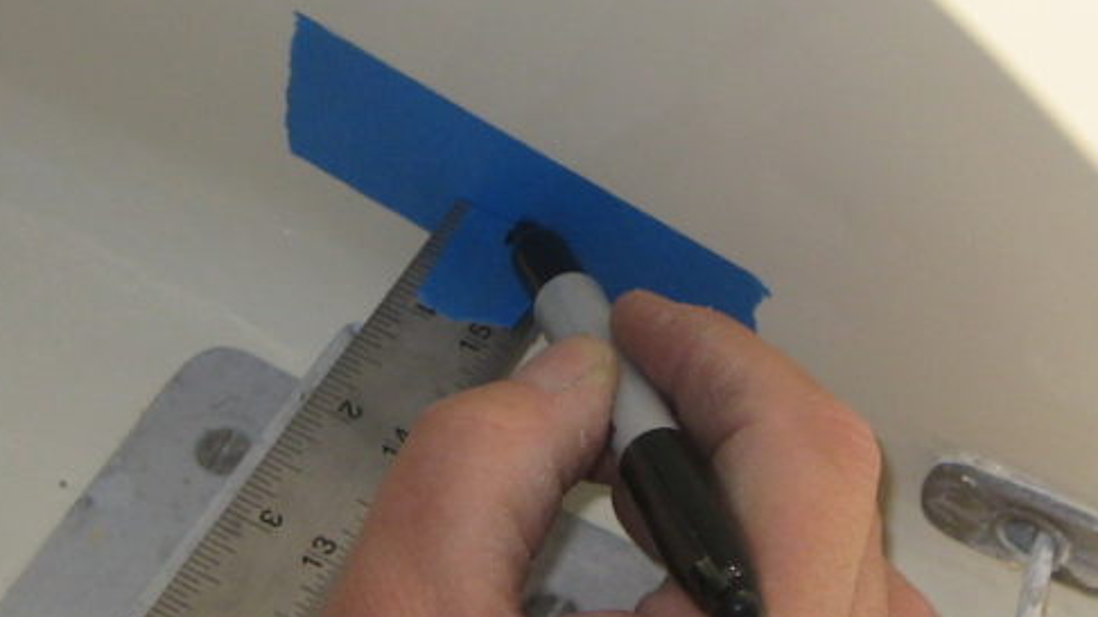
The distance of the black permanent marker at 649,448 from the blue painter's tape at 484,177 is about 104 mm.
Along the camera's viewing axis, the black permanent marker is 398 mm out.
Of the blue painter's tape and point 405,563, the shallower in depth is point 405,563.
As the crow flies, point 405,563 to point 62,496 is 140 mm.
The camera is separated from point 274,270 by 533 mm.
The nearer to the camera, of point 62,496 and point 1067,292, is point 1067,292.
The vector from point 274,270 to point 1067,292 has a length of 189 mm.
